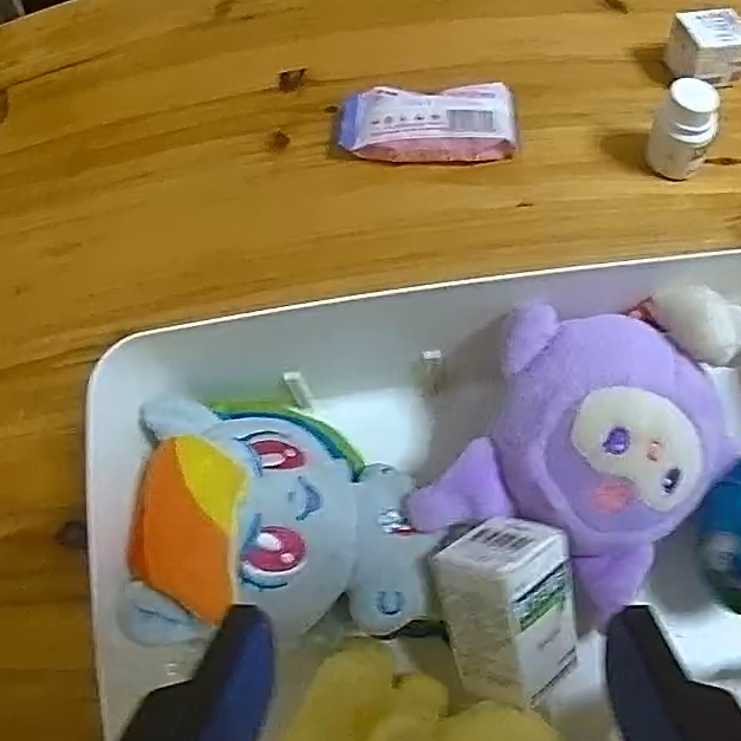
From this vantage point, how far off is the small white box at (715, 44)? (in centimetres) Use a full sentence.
The range from the camera to the small white box at (715, 44) is 33.8 cm.

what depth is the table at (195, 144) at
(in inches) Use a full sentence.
The estimated depth of the table at (195, 144) from the camera is 14.9 in.

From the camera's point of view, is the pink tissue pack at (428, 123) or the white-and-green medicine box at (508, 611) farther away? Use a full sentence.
Of the white-and-green medicine box at (508, 611) and the pink tissue pack at (428, 123), the one with the larger depth is the pink tissue pack.

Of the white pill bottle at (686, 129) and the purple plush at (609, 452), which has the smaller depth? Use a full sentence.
Between the purple plush at (609, 452) and the white pill bottle at (686, 129), the nearer to the camera turns out to be the purple plush.

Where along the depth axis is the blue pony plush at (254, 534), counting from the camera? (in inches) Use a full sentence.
The camera sees the blue pony plush at (254, 534) at a depth of 9.5 in.

